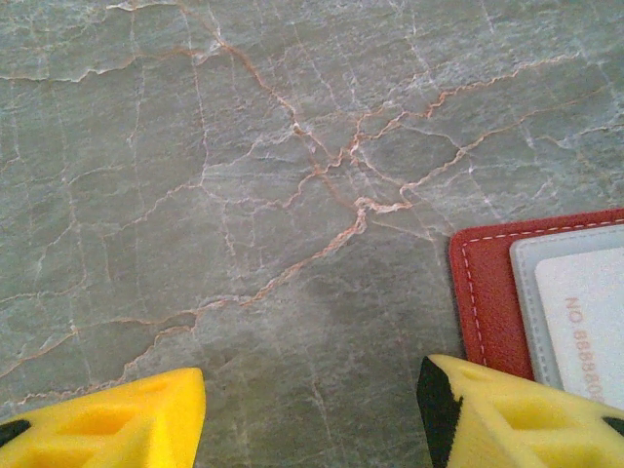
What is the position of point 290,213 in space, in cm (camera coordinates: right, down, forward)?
(-0.5, -0.6, 10.5)

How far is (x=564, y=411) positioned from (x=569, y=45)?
9.1 centimetres

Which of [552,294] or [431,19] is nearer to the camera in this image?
[552,294]

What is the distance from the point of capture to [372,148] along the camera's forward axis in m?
0.104

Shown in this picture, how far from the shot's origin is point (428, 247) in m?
0.098

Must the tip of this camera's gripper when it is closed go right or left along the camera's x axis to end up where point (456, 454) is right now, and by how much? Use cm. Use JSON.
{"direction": "right", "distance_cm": 2.7}

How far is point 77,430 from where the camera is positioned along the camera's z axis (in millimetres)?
68

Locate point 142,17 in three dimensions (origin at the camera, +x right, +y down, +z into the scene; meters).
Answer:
(-0.052, -0.068, 0.119)

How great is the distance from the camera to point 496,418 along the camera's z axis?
0.062 m

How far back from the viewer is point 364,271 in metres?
0.100

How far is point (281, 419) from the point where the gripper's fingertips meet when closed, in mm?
16

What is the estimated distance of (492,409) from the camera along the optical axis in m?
0.066

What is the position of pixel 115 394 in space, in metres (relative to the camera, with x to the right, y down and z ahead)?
(-0.038, 0.032, 0.075)

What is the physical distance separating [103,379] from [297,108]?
94mm

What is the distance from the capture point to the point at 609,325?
0.268 feet

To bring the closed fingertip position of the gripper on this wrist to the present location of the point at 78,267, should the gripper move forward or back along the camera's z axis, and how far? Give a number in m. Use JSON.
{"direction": "forward", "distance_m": 0.018}

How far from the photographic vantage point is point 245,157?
0.356 ft

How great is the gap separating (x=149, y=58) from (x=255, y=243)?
0.067 meters

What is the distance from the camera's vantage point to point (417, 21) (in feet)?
0.349

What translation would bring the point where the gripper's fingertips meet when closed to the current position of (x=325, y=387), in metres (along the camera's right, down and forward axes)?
(0.003, 0.004, 0.004)

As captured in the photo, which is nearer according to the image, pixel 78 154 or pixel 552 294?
pixel 552 294

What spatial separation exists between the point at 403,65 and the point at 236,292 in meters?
0.077

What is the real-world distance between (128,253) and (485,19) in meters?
0.119

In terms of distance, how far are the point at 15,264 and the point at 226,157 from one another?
73 millimetres
